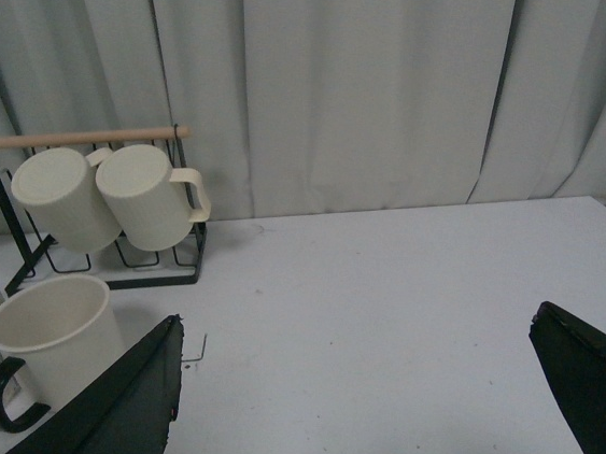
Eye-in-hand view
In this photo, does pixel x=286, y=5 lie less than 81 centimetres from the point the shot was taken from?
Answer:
yep
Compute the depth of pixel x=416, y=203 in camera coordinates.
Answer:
67.2 centimetres.
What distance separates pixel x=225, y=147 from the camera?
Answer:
It's 57.3 centimetres away.
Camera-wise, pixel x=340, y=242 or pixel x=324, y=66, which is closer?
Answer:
Pixel x=324, y=66 is in front.
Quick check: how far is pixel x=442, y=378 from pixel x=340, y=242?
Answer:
Roughly 24.8 centimetres.
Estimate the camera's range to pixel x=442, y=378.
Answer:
Close to 40.1 centimetres.
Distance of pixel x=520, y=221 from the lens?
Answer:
64.2 centimetres from the camera.
